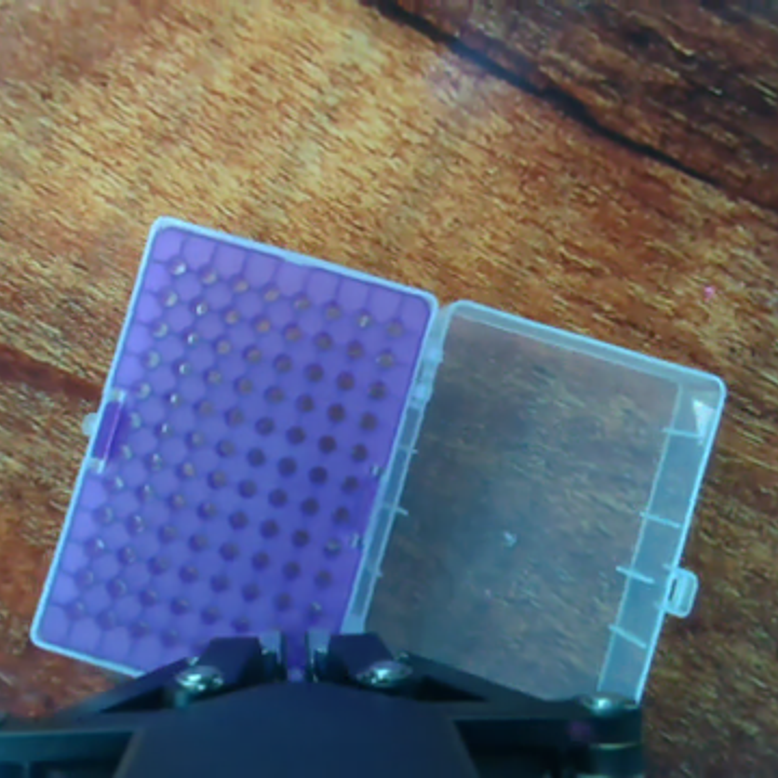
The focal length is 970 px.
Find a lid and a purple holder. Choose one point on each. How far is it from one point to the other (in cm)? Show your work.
Lid: at (532, 582), depth ≈ 30.5 cm
Purple holder: at (215, 537), depth ≈ 26.7 cm
Difference in the image plane ≈ 9.8 cm
Depth difference = 30.5 − 26.7 = 3.8 cm
Total distance = √(difference in the image plane² + depth difference²) = √(9.8² + 3.8²) = 10.5 cm
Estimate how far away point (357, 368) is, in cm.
26.6
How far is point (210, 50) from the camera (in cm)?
31.7
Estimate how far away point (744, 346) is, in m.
0.308
